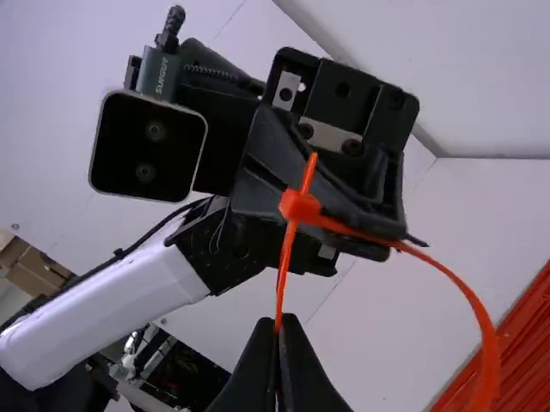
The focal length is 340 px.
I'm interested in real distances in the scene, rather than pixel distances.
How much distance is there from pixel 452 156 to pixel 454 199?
0.191 m

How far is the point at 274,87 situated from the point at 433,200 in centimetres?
71.8

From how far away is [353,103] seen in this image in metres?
0.151

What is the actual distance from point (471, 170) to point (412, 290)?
308 mm

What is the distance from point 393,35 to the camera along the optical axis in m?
0.648

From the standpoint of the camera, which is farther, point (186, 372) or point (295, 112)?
point (186, 372)

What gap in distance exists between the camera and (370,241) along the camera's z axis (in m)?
0.083

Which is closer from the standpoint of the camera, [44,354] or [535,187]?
[44,354]

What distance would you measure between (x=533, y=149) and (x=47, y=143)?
0.977 metres

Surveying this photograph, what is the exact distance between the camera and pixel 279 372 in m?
0.077

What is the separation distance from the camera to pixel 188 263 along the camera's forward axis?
240 millimetres

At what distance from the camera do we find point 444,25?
21.25 inches

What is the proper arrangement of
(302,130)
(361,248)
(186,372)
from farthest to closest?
1. (186,372)
2. (302,130)
3. (361,248)

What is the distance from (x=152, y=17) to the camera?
716 millimetres

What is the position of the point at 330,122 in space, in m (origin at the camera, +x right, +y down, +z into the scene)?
(0.024, -0.040, 0.152)

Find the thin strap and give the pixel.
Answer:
[284,267]

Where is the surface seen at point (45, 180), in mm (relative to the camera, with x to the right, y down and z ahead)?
(-501, -64, 726)

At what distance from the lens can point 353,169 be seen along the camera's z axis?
0.445ft
